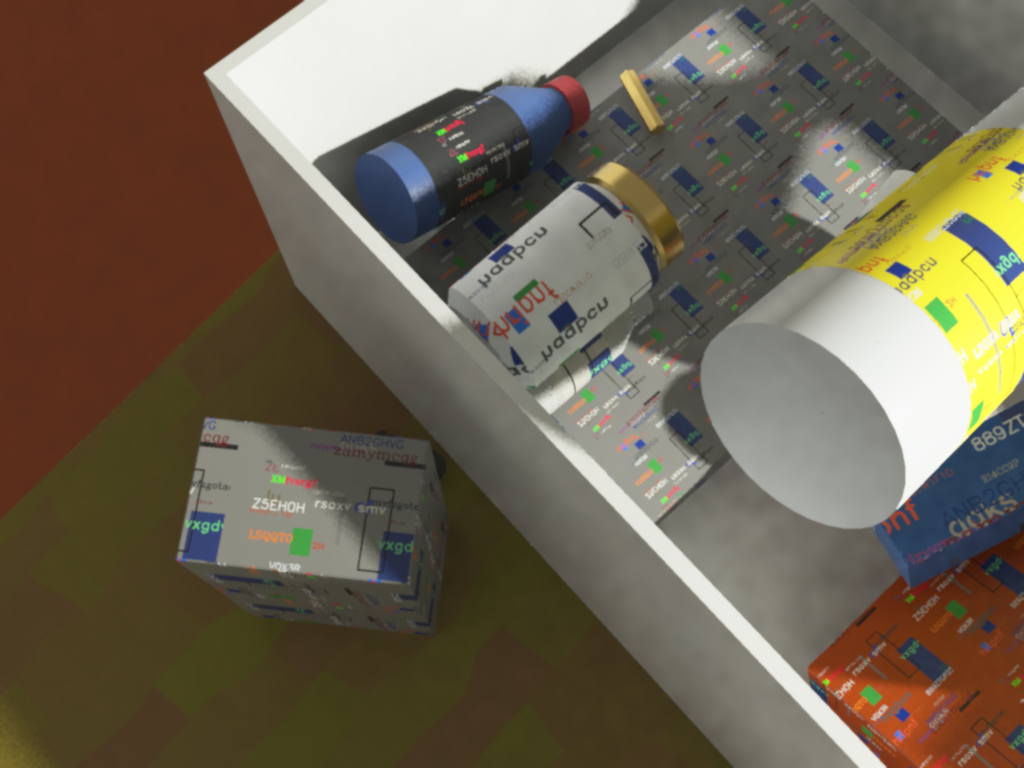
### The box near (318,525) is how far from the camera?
About 50 centimeters from the camera.

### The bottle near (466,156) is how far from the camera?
About 60 centimeters from the camera.

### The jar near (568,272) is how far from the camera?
About 53 centimeters from the camera.

